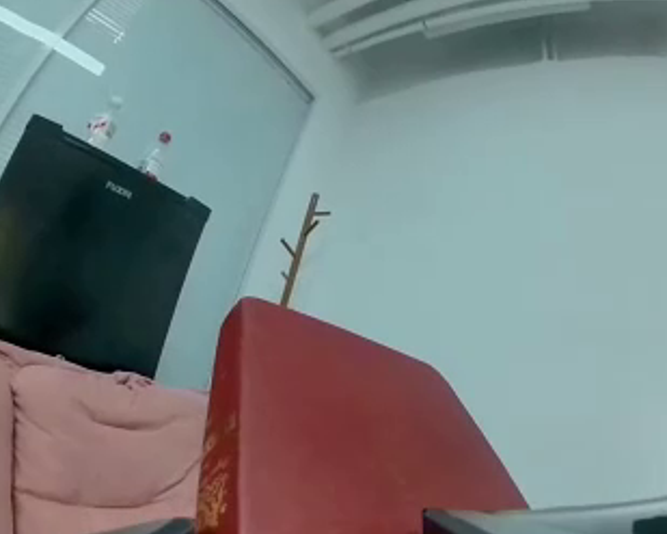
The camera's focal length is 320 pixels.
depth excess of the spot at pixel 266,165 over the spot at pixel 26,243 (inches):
43.5
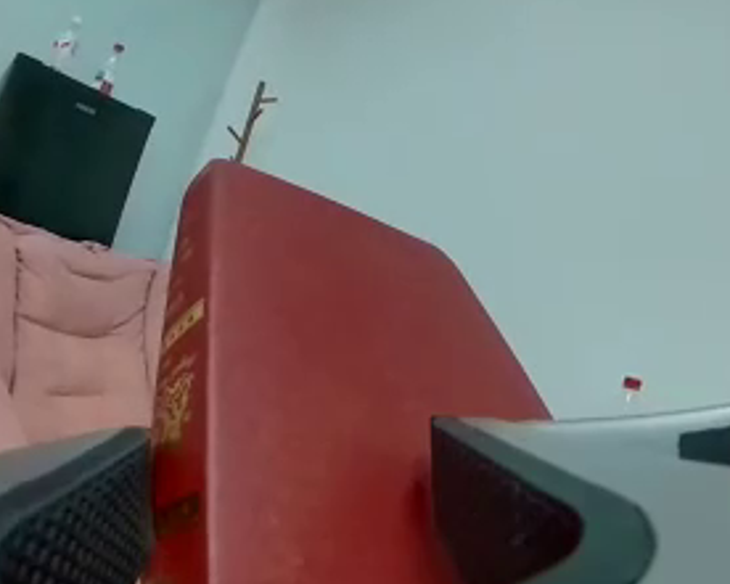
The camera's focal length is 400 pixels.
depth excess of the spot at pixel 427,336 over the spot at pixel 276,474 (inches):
2.3
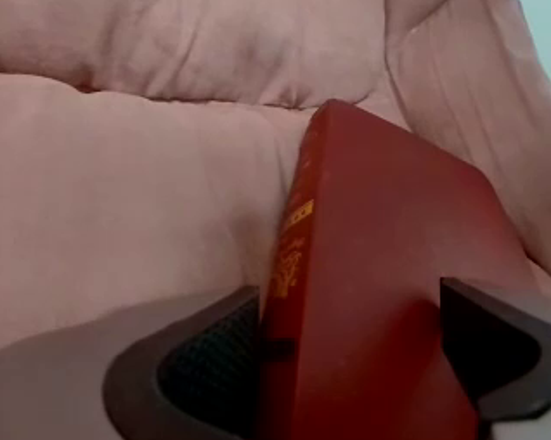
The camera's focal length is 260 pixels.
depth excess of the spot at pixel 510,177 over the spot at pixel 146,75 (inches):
1.7
